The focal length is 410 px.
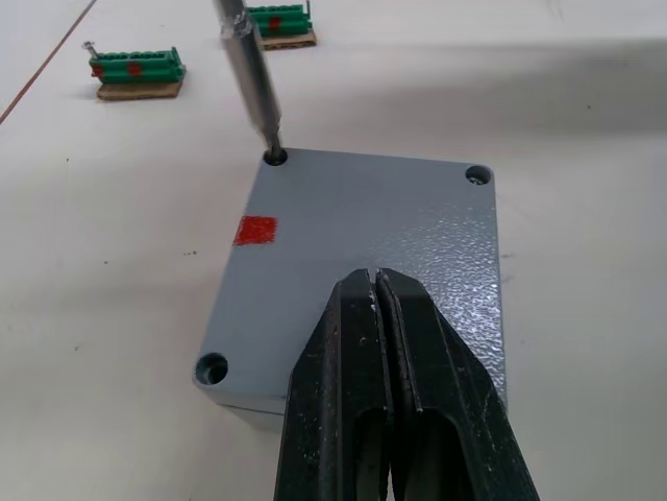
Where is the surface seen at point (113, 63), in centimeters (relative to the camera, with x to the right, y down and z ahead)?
(-11.8, -9.9, 21.8)

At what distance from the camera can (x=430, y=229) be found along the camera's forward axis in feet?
0.370

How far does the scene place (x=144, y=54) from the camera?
22.2cm

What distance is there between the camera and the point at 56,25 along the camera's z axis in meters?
0.266

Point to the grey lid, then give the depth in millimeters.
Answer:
(365, 229), 114 millimeters

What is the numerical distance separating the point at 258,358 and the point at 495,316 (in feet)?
0.184

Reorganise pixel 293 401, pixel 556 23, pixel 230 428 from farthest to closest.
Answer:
pixel 556 23, pixel 230 428, pixel 293 401

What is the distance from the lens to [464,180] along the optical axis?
12.1 centimetres

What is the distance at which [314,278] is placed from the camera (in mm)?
107

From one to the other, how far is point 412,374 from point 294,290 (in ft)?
0.160

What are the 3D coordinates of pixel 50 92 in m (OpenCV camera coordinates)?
(-0.161, -0.090, 0.232)

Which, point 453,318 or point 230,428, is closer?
point 453,318

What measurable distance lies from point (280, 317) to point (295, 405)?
0.041 meters

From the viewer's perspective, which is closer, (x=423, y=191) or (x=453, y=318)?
(x=453, y=318)

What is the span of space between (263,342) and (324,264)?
1.01 inches

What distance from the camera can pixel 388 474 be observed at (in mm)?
64

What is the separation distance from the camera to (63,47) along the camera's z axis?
25.4 centimetres

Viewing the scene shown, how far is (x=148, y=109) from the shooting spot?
0.223 meters
